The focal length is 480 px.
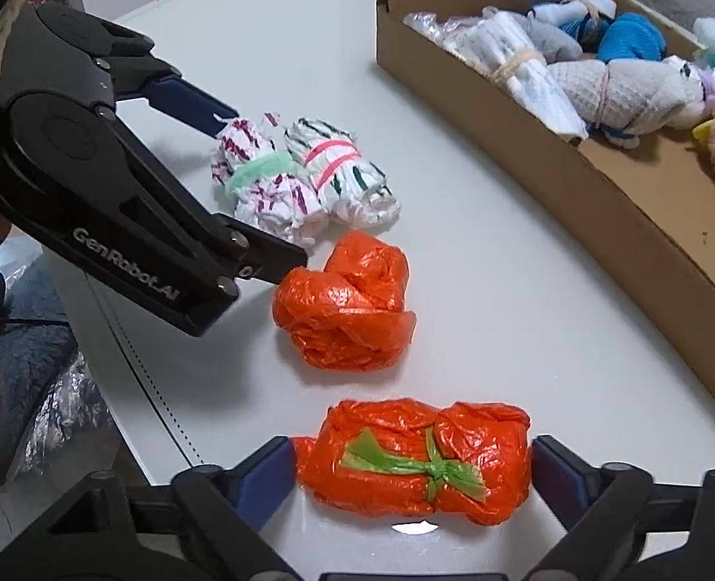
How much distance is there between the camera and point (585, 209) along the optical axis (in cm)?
19.4

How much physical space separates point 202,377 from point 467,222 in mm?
137

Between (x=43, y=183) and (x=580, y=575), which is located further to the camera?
(x=43, y=183)

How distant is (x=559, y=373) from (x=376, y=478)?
3.61 inches

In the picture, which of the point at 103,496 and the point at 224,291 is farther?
the point at 224,291

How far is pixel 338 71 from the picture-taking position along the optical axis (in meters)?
0.29

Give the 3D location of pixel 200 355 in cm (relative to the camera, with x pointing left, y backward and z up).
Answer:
(6.5, -18.7, -2.5)

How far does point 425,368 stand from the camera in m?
0.18

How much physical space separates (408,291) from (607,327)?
0.09m

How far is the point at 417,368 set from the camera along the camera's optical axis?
180 mm

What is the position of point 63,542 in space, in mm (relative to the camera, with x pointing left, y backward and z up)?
(47, -55, -37)

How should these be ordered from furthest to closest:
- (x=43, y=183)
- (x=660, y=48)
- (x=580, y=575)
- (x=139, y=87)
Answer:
(x=660, y=48)
(x=139, y=87)
(x=43, y=183)
(x=580, y=575)

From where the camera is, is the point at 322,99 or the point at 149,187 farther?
the point at 322,99

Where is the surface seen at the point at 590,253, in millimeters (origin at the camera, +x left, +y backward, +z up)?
(-110, -207, 19)

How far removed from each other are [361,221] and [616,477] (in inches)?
6.05

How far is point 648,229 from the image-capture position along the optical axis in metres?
0.16

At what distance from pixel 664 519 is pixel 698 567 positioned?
0.04 meters

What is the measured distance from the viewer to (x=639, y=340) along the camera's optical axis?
182 millimetres

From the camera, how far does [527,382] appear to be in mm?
175

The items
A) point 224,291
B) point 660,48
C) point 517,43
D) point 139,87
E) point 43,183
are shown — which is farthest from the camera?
point 660,48

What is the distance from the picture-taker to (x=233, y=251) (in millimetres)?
152

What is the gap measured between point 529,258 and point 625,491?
144 mm

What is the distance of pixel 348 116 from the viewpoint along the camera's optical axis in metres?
0.27
